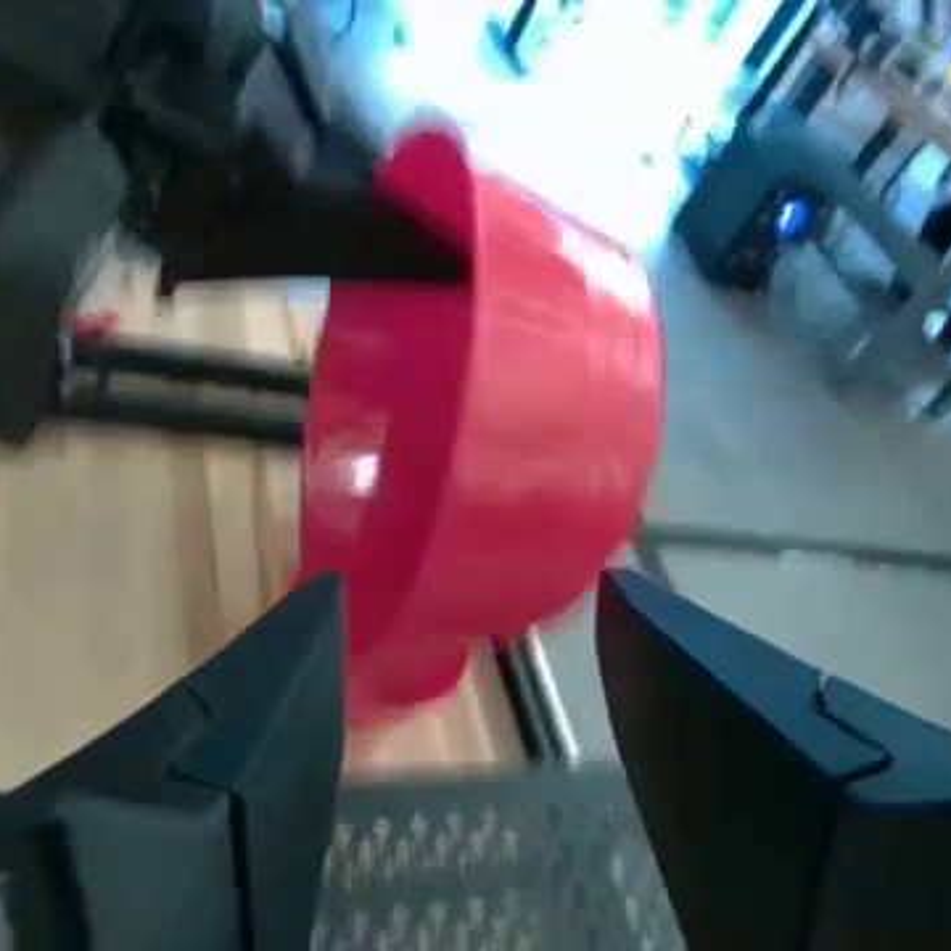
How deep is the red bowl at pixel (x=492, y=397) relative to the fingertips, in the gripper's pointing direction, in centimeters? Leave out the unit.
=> 7.5
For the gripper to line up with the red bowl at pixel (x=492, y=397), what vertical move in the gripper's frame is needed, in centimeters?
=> up by 0.8
